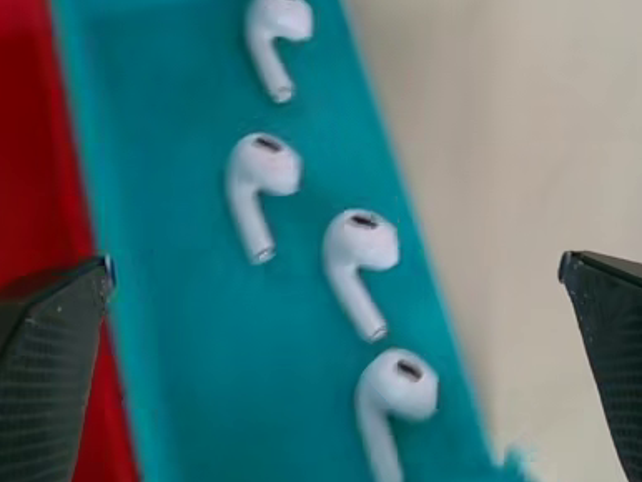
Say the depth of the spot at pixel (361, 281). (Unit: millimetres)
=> Roughly 199mm.
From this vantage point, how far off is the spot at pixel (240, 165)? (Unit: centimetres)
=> Roughly 19.6cm.
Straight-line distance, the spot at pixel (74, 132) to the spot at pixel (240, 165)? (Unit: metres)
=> Roughly 0.048m.
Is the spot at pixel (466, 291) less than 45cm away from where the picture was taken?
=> Yes.
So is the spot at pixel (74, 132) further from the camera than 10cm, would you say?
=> Yes.
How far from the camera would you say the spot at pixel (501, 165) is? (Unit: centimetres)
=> Roughly 21.8cm.
